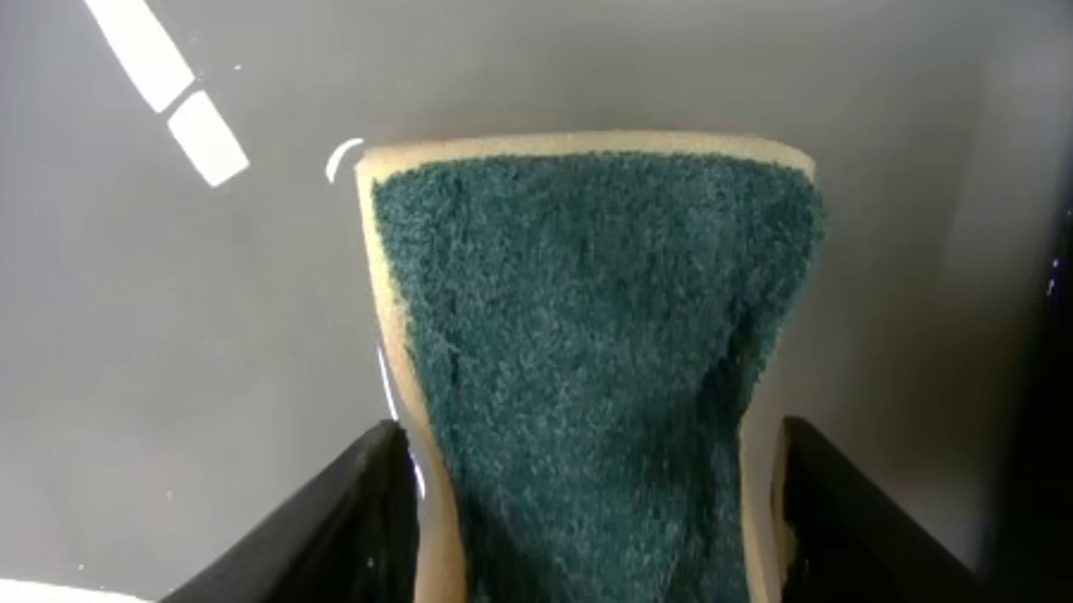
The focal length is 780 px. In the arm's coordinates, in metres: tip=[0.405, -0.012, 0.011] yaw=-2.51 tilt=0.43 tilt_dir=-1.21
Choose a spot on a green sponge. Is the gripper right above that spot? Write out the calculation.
Green sponge: pixel (597, 268)
Going straight down, the gripper lands at: (587, 461)
Gap right in the image ≈ 0.000 m
Gap up in the image ≈ 0.026 m
Image right, in the arm's axes = (cos(yaw), sin(yaw)) = (cos(-2.51), sin(-2.51)) = (-0.807, -0.590)
Image up, in the arm's axes = (-sin(yaw), cos(yaw)) = (0.590, -0.807)
Move = gap right * image right + gap up * image up = 0.000 * (-0.807, -0.590) + 0.026 * (0.590, -0.807) = (0.015, -0.021) m
Target = tip + move = (0.405, -0.012) + (0.015, -0.021) = (0.420, -0.033) m
Length of the move = sqrt(0.015^2 + (-0.021)^2) = 0.026 m
Lined up (within 0.02 m)? 0.026 >= 0.02, so no
